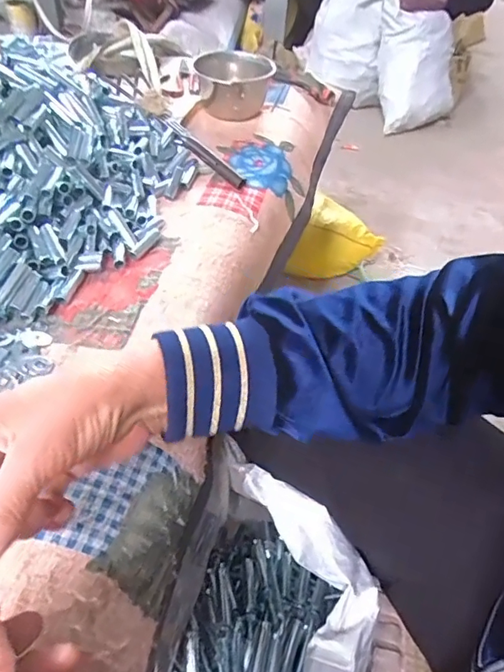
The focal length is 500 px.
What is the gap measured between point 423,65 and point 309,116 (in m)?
1.554

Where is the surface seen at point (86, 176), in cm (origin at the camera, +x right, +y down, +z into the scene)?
(-17.0, -16.4, 51.2)

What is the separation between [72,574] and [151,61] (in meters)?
0.734

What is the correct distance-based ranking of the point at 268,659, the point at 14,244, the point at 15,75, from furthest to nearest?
the point at 15,75, the point at 14,244, the point at 268,659

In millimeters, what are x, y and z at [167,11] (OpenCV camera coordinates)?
(-359, -1383, 2126)

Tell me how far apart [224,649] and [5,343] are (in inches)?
12.44

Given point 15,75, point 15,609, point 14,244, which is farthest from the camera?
point 15,75

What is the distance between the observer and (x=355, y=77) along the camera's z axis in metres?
2.107

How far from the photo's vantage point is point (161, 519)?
1.128ft

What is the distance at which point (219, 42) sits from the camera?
224.7cm

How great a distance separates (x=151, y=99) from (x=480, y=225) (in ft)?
3.860

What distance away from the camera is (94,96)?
1.927 feet

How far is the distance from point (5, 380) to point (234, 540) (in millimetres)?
359

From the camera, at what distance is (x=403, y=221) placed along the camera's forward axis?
1.570 metres

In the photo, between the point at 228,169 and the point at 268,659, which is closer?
the point at 268,659

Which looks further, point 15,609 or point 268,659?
point 268,659

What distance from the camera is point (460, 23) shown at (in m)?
2.231

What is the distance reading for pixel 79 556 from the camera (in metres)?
0.296

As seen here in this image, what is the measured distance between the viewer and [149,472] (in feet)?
1.138

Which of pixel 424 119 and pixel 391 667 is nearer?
pixel 391 667

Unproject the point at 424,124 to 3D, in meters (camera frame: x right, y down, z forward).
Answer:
(0.754, -0.927, 2.182)

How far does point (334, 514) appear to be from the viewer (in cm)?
42.9

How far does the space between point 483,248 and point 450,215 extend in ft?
0.497
